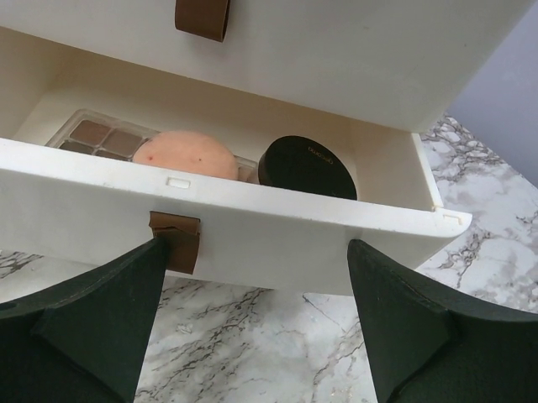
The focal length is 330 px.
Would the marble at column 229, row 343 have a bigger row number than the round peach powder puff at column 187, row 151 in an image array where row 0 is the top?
yes
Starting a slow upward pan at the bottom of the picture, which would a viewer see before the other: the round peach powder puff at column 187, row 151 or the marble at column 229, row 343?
the marble
